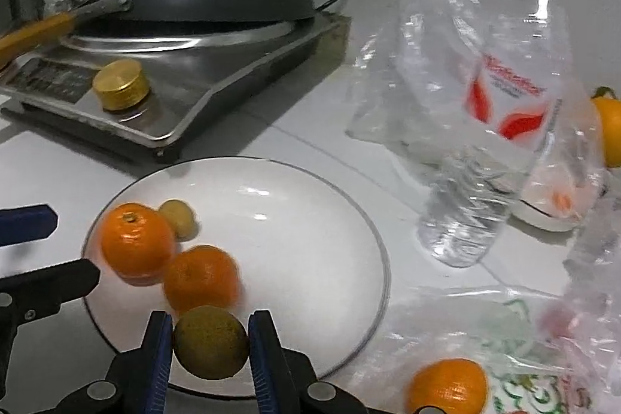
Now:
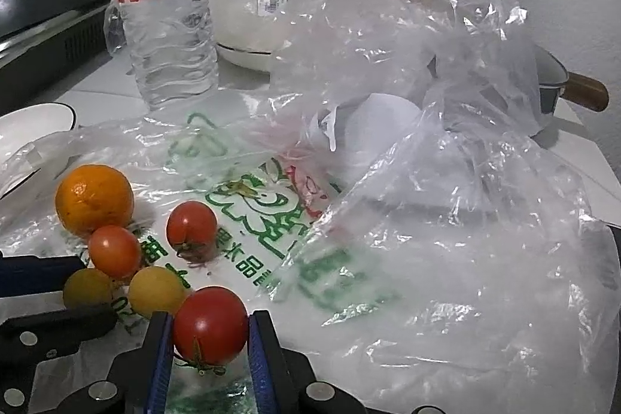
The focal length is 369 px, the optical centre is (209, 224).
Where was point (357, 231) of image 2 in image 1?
out of view
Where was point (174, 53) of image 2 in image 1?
[500, 207]
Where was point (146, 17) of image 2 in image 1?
[503, 161]
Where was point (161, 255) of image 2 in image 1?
out of view
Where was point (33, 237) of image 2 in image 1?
out of view
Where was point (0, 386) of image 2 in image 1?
on the gripper
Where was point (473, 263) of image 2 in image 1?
out of view
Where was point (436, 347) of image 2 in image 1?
out of view
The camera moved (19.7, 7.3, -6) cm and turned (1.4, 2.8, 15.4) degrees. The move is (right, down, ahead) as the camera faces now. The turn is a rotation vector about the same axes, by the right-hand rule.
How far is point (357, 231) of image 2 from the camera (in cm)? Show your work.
Match in image 1: out of view, so can't triangulate
Estimated depth ~ 15.9 cm
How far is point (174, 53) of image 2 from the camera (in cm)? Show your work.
Match in image 1: (500, 207)
Lens distortion: too large to triangulate
Estimated depth ~ 25.5 cm
